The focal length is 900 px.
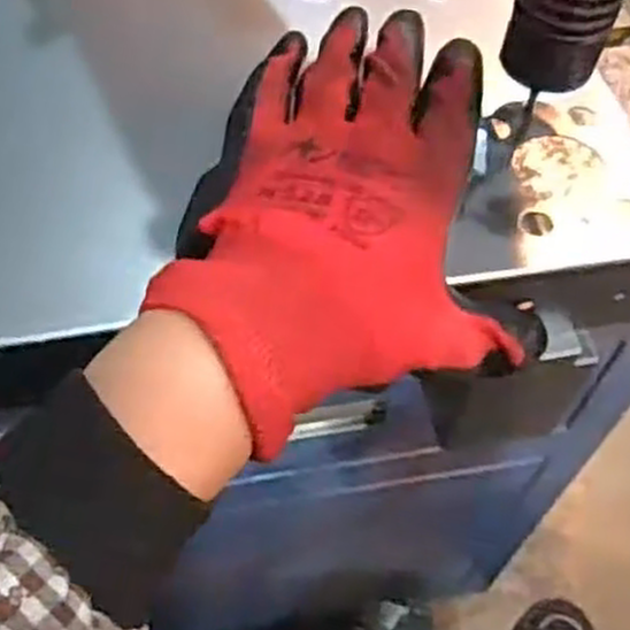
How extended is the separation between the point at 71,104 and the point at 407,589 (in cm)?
74.9

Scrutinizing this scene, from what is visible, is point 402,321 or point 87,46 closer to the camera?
point 402,321

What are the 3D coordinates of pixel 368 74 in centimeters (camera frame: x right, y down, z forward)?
(1.9, -8.7, 32.2)

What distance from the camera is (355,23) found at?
34.3 cm

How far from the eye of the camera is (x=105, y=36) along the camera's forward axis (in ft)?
1.186

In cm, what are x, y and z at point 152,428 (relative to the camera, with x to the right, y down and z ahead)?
(-4.3, 2.9, 23.8)

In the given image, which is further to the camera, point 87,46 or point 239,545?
point 239,545

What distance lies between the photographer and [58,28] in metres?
0.359

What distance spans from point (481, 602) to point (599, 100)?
91.8cm

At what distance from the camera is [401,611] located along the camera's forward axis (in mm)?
1047

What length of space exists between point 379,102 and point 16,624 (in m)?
0.198

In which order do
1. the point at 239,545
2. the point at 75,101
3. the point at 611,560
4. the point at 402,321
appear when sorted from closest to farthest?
the point at 402,321 → the point at 75,101 → the point at 239,545 → the point at 611,560

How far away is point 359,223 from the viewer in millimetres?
269

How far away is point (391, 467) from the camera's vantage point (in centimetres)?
66.9

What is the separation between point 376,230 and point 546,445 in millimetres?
457

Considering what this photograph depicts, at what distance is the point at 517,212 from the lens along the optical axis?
0.327m

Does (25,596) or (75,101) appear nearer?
(25,596)

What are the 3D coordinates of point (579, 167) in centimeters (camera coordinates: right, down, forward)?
(9.5, -5.5, 33.8)

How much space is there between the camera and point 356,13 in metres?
0.349

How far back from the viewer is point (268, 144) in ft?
0.965

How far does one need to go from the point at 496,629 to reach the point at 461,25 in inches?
35.95

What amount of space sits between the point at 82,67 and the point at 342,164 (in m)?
0.135

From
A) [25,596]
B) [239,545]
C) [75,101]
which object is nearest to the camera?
[25,596]
